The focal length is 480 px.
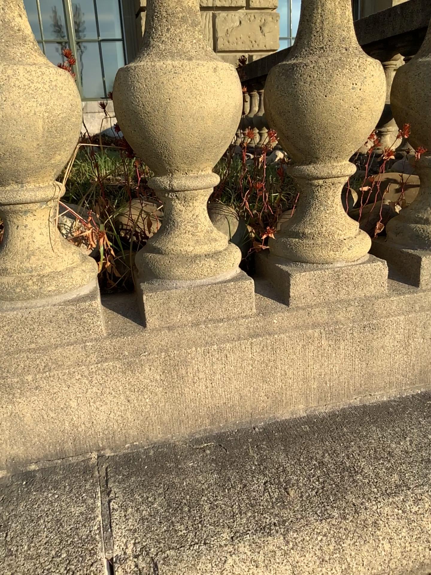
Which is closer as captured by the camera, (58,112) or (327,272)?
(58,112)

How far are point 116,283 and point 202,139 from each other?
0.34 metres

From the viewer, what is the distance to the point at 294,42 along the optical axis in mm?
815

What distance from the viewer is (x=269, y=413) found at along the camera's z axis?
85cm

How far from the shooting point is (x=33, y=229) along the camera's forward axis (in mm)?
737

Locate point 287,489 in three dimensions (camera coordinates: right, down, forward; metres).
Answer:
(0.11, 0.31, 0.71)

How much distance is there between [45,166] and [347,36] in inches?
20.6

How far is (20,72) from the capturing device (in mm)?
642

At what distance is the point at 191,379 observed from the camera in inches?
31.1

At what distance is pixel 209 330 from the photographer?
79cm

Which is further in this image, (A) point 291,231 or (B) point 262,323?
(A) point 291,231

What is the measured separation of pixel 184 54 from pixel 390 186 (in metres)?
0.55

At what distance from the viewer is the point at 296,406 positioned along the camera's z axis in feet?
2.83

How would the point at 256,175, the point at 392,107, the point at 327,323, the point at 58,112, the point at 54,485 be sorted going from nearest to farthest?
the point at 58,112, the point at 54,485, the point at 327,323, the point at 392,107, the point at 256,175

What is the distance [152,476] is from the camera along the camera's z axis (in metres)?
0.74

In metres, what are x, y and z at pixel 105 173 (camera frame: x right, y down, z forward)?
(-0.22, -0.22, 0.97)

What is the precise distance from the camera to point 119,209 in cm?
99

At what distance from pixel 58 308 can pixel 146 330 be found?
0.14 m

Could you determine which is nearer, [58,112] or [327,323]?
[58,112]

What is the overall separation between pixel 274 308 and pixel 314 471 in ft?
0.88

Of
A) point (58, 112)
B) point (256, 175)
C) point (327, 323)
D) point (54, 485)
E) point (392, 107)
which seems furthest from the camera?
point (256, 175)

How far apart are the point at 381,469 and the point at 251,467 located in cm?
20

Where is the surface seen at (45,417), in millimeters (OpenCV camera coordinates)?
(-265, 213, 746)
